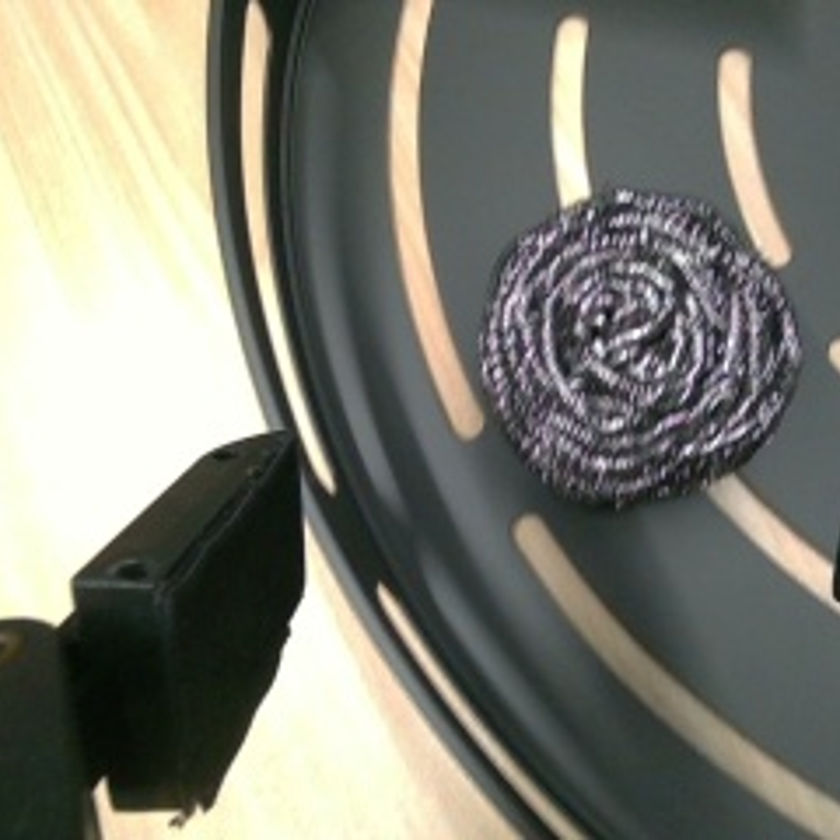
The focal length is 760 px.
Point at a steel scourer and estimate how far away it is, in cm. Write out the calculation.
Location: (638, 344)
Endpoints: (495, 416), (774, 276)
Apparent span = sqrt((774 - 495)^2 + (416 - 276)^2) = 312 px
Actual span ≈ 5.5 cm
Depth = focal length * actual span / apparent span = 760 * 5.5 / 312 = 13.4 cm
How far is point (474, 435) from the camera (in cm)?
17.0
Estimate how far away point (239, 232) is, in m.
0.146
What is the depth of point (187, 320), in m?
0.182
